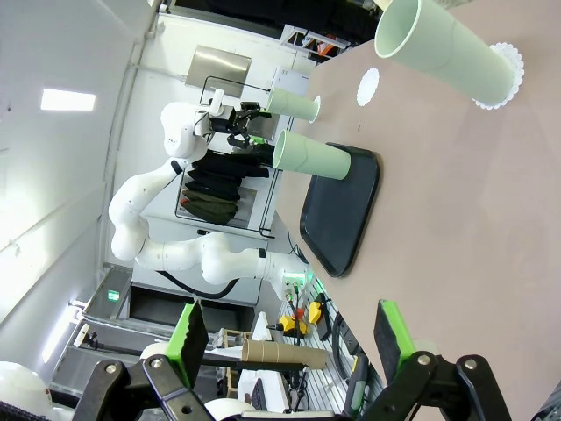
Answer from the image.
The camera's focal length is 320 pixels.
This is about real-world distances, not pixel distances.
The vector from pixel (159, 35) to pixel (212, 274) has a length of 411.2 cm.
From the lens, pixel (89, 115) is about 298.4 cm away.
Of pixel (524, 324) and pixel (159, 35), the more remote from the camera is pixel (159, 35).
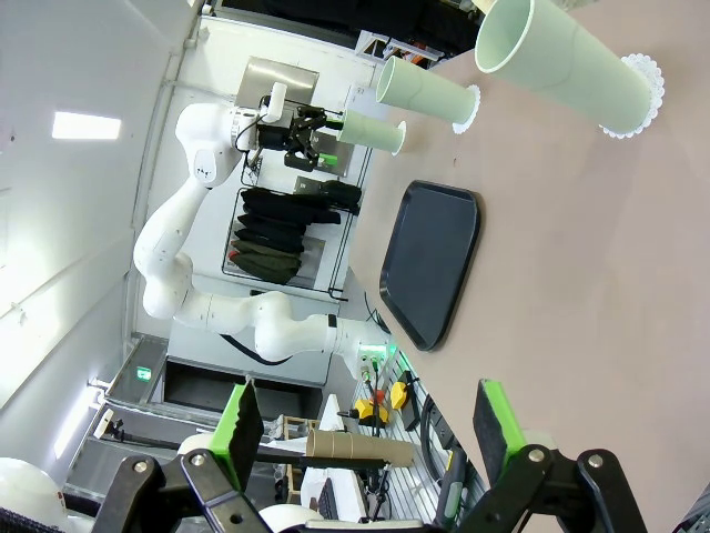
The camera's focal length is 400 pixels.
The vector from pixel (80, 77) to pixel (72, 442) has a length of 315.4 cm.
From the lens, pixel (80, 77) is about 212.2 cm away.
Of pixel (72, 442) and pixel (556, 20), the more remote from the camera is pixel (72, 442).
